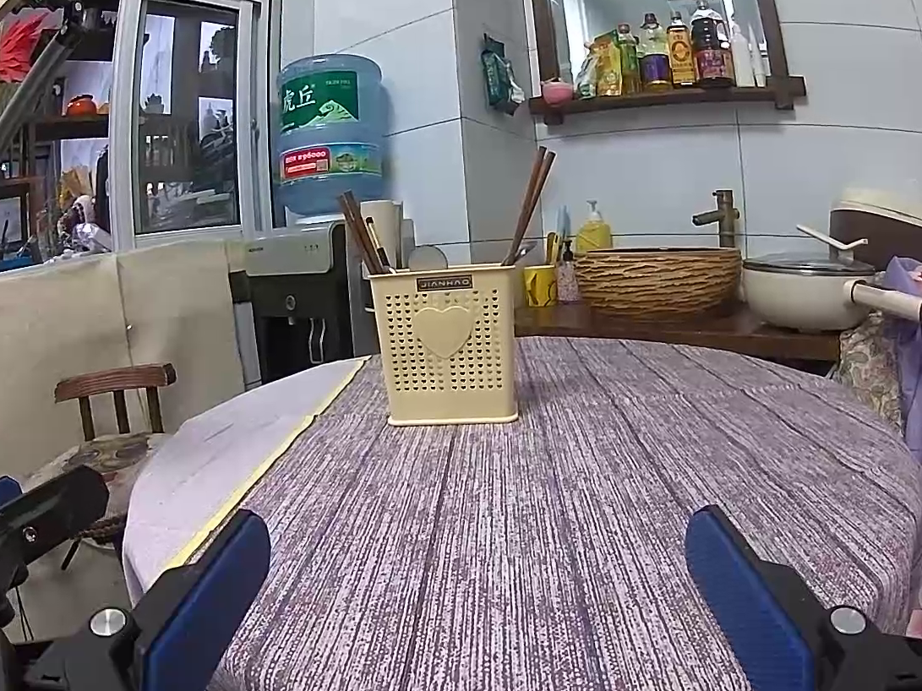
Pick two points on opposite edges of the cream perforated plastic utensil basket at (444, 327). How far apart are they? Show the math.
Physical size ≈ 12.9 cm
Edge pixels: (380, 347), (513, 342)
Size in pixels = √((513 − 380)² + (347 − 342)²) = 133 px
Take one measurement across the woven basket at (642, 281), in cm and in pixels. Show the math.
Physical size ≈ 12.5 cm
Edge pixels: (658, 249), (659, 314)
Size in pixels = √((659 − 658)² + (314 − 249)²) = 65 px
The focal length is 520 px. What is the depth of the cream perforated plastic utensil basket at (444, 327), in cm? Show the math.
Distance from the camera = focal length × physical size / size in pixels = 520 × 12.9 / 133 = 50.4 cm
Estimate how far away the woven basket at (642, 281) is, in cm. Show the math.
Distance from the camera = focal length × physical size / size in pixels = 520 × 12.5 / 65 = 100.0 cm
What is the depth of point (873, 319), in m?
0.723
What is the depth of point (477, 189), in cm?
118.8
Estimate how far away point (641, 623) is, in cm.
22.0
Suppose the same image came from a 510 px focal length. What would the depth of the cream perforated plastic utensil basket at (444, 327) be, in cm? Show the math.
Distance from the camera = focal length × physical size / size in pixels = 510 × 12.9 / 133 = 49.5 cm
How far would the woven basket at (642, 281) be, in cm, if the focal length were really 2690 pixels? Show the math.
Distance from the camera = focal length × physical size / size in pixels = 2690 × 12.5 / 65 = 517.3 cm
